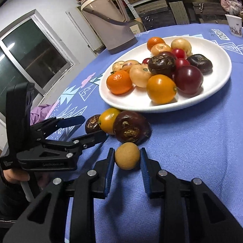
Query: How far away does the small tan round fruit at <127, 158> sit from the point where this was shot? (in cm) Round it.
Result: 11 cm or so.
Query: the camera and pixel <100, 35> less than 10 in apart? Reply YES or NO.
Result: NO.
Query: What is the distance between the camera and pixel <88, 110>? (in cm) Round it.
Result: It's about 25 cm away.
